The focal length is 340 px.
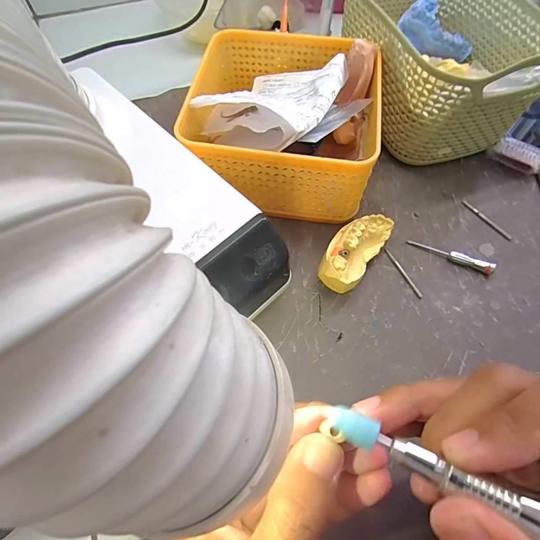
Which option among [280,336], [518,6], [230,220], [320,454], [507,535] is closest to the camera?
[507,535]

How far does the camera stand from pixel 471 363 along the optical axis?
212 mm

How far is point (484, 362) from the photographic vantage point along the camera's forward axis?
21.3cm

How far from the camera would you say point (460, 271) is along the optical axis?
0.24 meters

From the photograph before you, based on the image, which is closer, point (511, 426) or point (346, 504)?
point (511, 426)

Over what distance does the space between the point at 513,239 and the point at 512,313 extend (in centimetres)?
6.1

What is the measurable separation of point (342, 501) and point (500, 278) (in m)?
0.19

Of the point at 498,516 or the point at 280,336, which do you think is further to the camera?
the point at 280,336

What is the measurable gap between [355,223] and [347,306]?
0.06m

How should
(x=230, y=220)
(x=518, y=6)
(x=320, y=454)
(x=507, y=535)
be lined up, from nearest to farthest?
(x=507, y=535)
(x=320, y=454)
(x=230, y=220)
(x=518, y=6)

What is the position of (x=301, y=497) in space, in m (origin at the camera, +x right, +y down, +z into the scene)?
(0.010, 0.075, 0.113)

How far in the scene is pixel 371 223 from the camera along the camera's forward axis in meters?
0.23

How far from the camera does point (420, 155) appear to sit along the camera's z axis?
0.880 feet

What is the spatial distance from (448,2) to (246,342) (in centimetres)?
38.1

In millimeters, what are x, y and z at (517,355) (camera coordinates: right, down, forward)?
(156, 54, 214)

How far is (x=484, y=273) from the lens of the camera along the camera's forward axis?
23.9 cm

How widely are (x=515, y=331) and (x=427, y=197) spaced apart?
115 millimetres

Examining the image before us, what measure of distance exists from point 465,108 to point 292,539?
0.26m

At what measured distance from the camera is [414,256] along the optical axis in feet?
0.81

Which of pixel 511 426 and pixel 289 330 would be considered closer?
pixel 511 426

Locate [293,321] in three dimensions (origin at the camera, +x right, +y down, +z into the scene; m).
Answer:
(0.015, 0.034, 0.224)

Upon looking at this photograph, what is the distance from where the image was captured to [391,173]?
11.22 inches

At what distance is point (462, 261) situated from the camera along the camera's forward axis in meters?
0.24
